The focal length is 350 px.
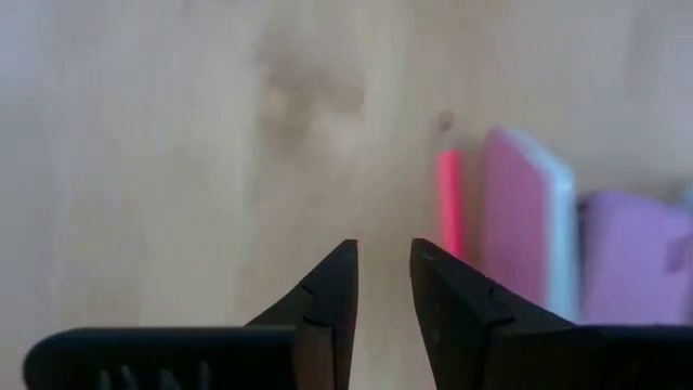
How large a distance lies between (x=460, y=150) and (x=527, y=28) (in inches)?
2.05

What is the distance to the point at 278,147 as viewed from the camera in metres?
0.14

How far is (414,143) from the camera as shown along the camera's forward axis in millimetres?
138

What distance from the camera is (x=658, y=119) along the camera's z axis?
0.415 feet

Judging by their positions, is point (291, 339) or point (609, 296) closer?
point (291, 339)

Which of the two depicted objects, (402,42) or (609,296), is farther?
(402,42)

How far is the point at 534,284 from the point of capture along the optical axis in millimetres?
106

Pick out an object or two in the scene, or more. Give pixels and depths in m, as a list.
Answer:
- slim red pencil [449,206]: 0.137 m

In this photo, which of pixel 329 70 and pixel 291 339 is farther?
pixel 329 70

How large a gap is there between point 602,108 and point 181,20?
17.4 centimetres

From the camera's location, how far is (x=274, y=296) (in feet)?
0.48

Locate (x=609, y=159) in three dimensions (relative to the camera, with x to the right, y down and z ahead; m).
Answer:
(0.096, -0.015, 0.129)

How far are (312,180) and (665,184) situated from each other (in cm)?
13.2

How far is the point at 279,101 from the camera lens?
14.5cm

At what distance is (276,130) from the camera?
0.14 m

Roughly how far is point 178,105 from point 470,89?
0.12 m

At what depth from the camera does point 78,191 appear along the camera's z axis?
0.518 feet

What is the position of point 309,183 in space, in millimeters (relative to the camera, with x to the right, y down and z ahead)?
(-17, -6, 144)
